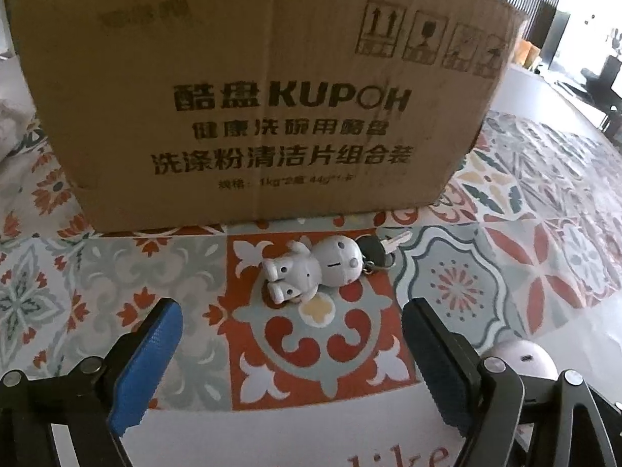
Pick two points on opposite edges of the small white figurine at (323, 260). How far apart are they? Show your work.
Real size ≈ 4.9 cm
Edge pixels: (267, 285), (357, 245)
Size in pixels = √((357 - 267)² + (285 - 245)²) = 98 px
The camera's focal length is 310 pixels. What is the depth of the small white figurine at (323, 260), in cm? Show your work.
Depth = focal length · real size / size in pixels = 310 · 4.9 / 98 = 15.5 cm
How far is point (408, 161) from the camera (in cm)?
16.5
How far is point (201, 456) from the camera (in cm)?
10.5
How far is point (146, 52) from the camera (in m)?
0.093
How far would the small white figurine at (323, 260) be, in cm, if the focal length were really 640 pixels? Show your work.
Depth = focal length · real size / size in pixels = 640 · 4.9 / 98 = 32.0 cm
